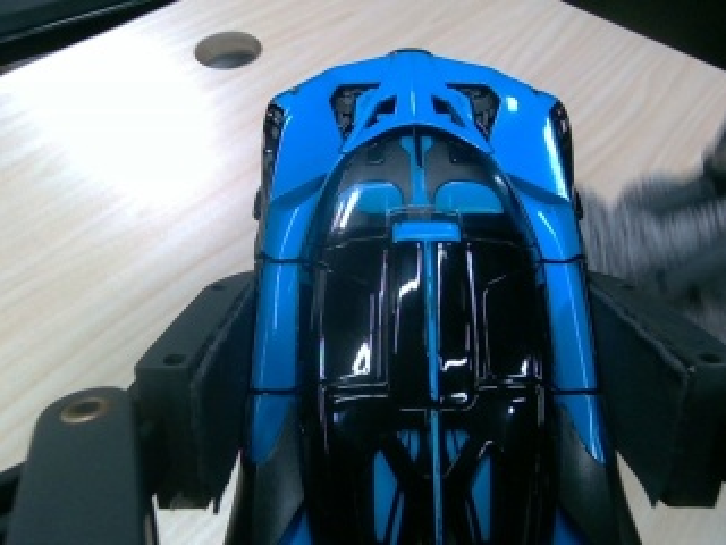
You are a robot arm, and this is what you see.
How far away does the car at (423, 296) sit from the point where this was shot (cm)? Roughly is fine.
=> It's 8 cm away.
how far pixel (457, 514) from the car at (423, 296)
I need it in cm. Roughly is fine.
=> It's about 3 cm.
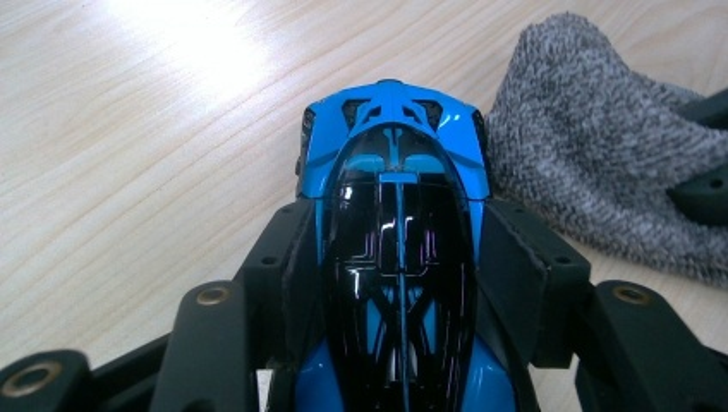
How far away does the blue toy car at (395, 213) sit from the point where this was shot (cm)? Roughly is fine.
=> It's 9 cm away.
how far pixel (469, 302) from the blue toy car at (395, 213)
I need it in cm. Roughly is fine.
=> It's about 3 cm.
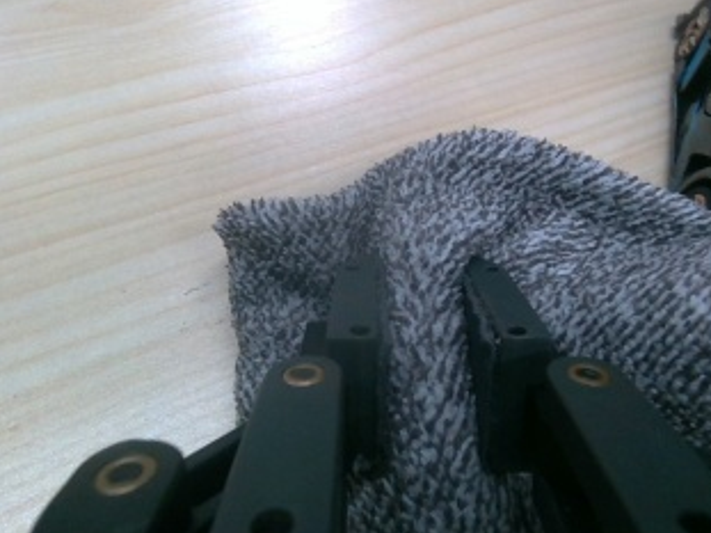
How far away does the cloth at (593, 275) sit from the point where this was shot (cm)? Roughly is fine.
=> It's 9 cm away.
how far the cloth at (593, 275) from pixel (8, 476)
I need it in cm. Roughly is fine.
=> It's about 12 cm.
